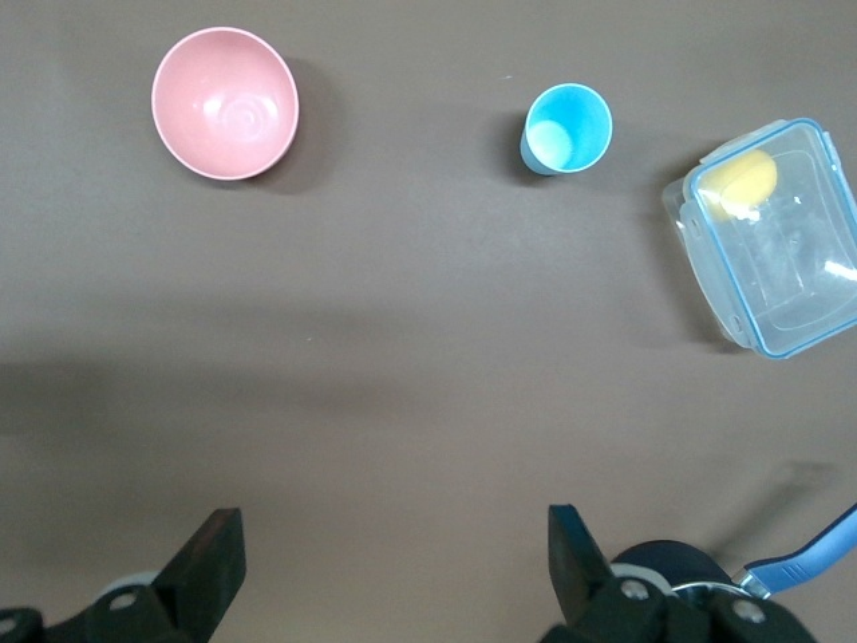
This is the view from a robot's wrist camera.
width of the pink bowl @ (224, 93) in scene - 133 millimetres
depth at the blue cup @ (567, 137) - 524 millimetres
